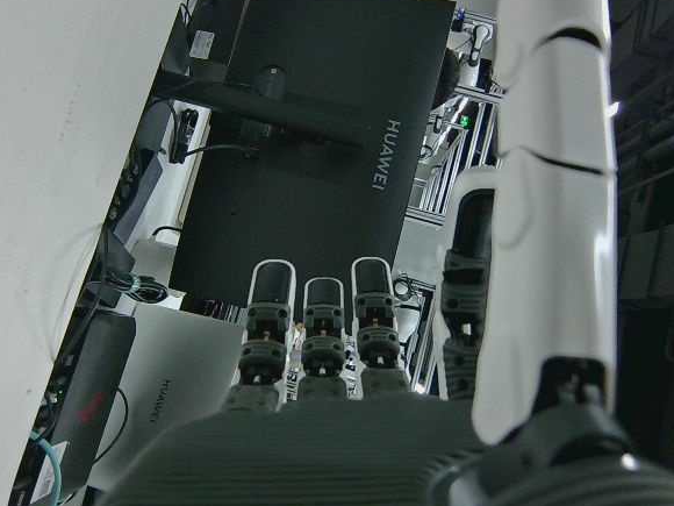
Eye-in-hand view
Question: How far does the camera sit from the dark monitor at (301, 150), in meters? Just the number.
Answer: 0.791

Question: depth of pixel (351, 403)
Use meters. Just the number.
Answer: 0.102

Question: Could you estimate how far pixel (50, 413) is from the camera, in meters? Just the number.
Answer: 0.657

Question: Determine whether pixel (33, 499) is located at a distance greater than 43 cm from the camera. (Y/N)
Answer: Y

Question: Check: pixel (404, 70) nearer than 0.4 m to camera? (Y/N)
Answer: N

